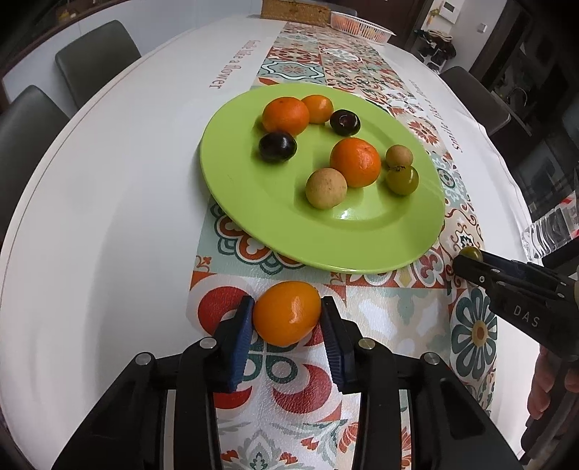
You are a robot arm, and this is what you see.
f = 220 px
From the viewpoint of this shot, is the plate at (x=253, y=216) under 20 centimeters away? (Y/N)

Y

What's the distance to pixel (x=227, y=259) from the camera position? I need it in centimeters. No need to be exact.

14 centimeters

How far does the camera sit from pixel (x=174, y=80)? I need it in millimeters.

226 millimeters

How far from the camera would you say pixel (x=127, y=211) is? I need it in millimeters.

141 millimeters

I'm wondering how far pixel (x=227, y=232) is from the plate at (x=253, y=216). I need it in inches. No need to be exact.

1 inch

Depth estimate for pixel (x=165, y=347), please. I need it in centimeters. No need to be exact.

11 centimeters

